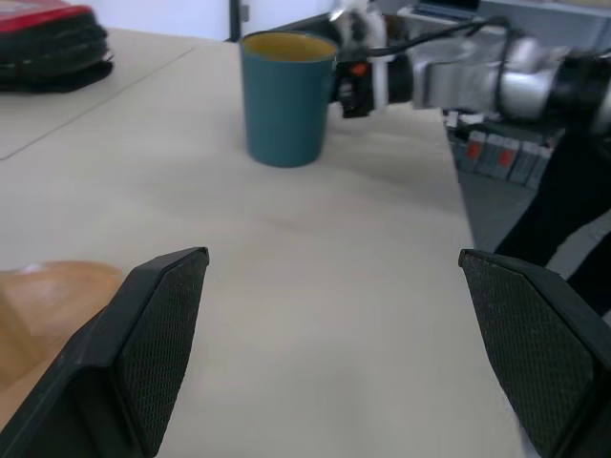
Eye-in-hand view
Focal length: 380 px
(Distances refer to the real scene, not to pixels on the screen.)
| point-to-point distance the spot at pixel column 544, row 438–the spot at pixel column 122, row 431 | 7 centimetres |
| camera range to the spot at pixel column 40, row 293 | 21 centimetres |
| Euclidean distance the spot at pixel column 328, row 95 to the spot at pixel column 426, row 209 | 13 centimetres |
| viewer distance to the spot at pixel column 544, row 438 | 7 centimetres |
